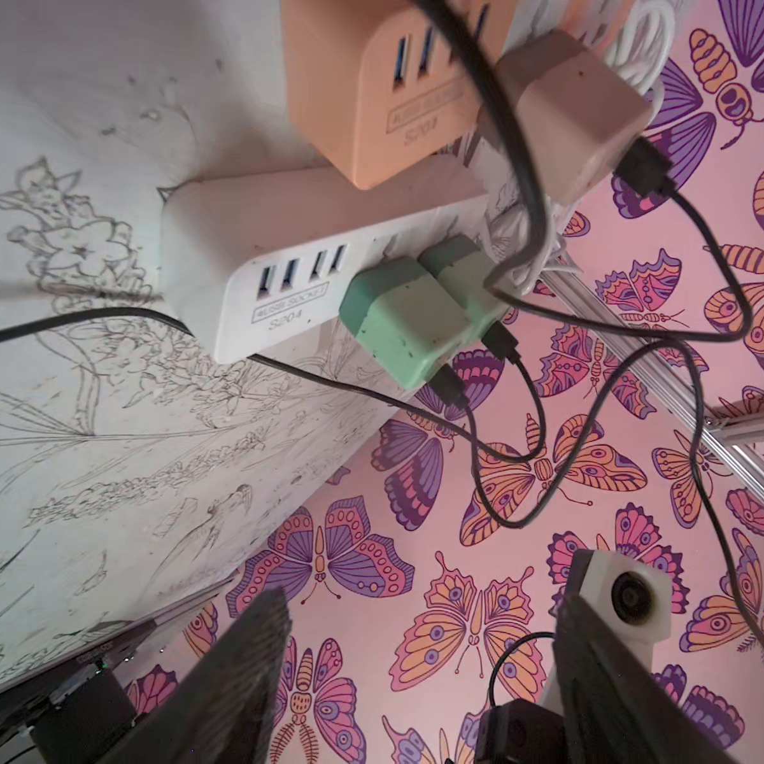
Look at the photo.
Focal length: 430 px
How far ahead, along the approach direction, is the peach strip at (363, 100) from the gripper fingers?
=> 6.7 centimeters
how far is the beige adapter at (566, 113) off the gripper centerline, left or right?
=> right: 4.6 centimeters
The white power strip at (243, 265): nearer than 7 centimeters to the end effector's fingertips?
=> no
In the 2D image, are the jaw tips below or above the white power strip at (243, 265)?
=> below
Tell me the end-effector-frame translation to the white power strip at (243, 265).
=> left: 5.2 centimeters / up: 5.8 centimeters / forward: 6.1 centimeters
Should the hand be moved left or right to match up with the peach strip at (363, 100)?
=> left
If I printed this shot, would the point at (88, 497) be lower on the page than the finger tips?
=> no
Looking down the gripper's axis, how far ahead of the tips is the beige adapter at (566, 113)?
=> 9.6 centimeters
